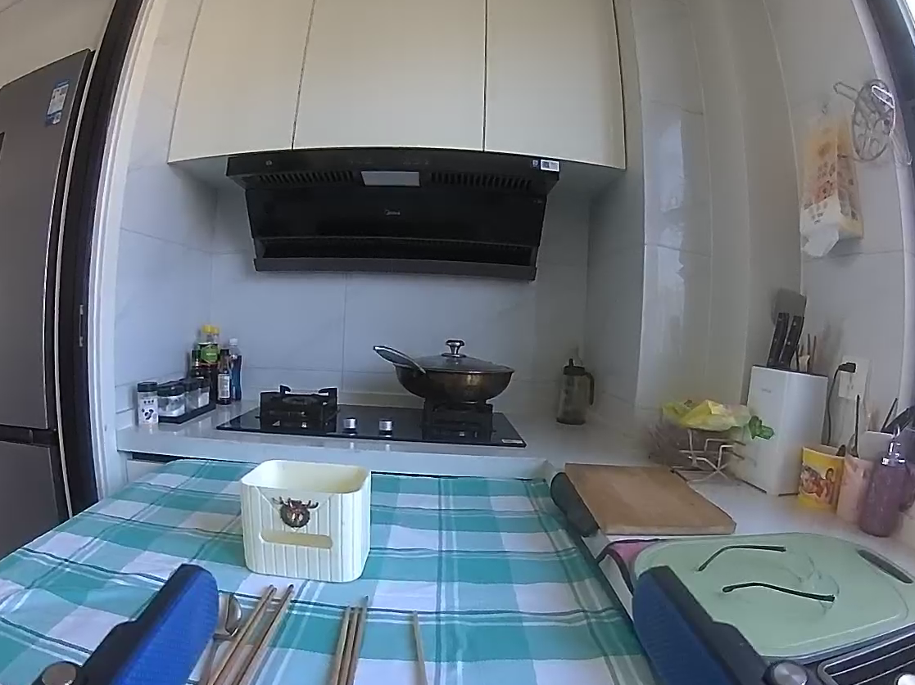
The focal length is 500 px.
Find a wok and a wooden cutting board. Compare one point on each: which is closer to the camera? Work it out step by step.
Wok: at (438, 378), depth ≈ 122.6 cm
Wooden cutting board: at (629, 500), depth ≈ 74.3 cm
Depths: 74.3 < 122.6
Answer: wooden cutting board
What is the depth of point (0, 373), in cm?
101.6
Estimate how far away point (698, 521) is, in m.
0.65
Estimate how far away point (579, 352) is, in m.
1.59
